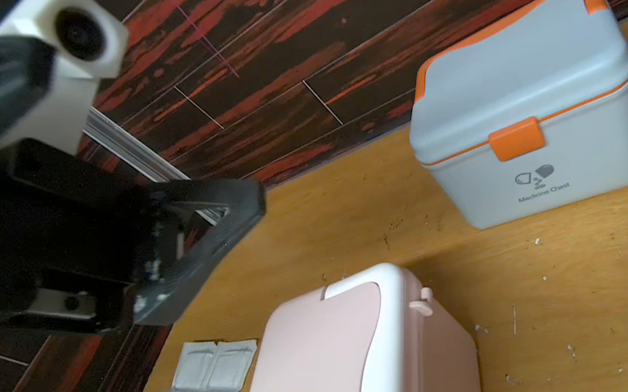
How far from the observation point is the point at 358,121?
768 mm

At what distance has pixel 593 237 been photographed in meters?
0.334

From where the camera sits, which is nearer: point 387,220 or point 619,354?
point 619,354

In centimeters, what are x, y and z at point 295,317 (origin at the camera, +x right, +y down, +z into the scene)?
(-1.3, 10.6, 37.0)

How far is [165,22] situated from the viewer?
72.7 cm

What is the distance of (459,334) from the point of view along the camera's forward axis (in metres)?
0.339

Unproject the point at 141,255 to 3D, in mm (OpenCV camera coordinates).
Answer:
(-79, 28, 212)

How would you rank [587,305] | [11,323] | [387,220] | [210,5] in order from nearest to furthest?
[11,323] < [587,305] < [387,220] < [210,5]

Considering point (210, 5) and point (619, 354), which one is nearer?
point (619, 354)

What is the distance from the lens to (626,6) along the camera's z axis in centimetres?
47.8

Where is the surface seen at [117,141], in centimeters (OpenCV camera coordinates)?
(-40.0, -10.5, 97.2)

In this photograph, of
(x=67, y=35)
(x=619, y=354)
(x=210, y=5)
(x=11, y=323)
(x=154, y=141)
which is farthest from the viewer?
(x=154, y=141)

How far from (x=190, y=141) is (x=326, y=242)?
0.433 m

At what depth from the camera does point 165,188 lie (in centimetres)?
21.9

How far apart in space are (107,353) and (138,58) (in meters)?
0.522

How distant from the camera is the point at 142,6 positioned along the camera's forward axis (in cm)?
71.9

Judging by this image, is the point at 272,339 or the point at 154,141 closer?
the point at 272,339

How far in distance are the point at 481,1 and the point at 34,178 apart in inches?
22.43

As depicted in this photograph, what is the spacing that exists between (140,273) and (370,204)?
0.460 metres

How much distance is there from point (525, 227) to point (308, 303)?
0.255 m

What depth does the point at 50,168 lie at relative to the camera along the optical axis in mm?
189

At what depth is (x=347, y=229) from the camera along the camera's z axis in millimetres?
636

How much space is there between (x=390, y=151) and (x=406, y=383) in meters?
0.477
